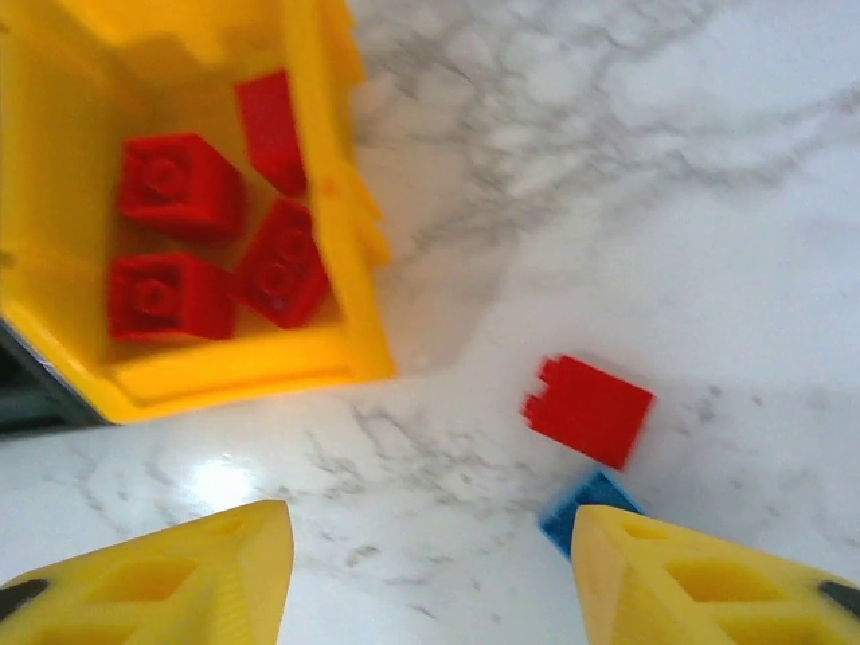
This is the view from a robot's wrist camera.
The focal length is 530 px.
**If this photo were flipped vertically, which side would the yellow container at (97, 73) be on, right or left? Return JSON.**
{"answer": "left"}

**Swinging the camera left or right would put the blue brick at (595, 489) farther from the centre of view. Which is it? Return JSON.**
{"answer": "left"}

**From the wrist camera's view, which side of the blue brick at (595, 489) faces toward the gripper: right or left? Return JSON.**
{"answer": "left"}

